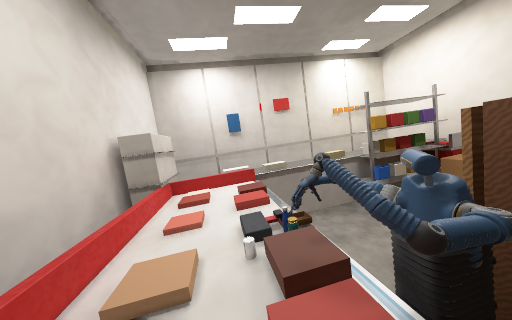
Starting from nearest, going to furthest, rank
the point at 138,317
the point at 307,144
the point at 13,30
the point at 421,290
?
the point at 138,317 → the point at 421,290 → the point at 13,30 → the point at 307,144

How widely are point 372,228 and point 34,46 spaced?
433.9 cm

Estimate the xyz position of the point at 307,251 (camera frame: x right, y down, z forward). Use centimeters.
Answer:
(23.9, 42.4, 83.6)

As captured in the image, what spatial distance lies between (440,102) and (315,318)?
567.2 centimetres

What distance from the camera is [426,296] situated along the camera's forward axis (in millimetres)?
1018

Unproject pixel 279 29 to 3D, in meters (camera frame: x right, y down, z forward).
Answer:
(0.465, -2.583, 3.575)

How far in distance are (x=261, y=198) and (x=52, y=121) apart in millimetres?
1943

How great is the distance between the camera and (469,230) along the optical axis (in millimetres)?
654

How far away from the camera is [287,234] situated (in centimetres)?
100.8

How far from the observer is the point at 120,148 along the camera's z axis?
91.20 inches

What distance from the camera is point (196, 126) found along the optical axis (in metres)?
4.41

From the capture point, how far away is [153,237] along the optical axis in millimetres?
1445

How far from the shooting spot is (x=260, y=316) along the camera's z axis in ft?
2.18

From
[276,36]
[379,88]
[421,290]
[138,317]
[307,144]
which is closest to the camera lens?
[138,317]

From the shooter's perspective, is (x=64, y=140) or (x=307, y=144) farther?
(x=307, y=144)

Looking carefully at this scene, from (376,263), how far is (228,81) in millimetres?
4462

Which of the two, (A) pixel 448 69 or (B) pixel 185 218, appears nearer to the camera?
(B) pixel 185 218

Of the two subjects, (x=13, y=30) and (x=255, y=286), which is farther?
(x=13, y=30)

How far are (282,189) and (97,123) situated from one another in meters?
2.95

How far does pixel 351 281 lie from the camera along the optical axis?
0.66 m

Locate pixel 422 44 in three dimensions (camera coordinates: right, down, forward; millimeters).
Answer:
(3940, -2733, 4273)

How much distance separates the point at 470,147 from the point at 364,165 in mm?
2686

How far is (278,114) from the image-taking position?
15.733ft
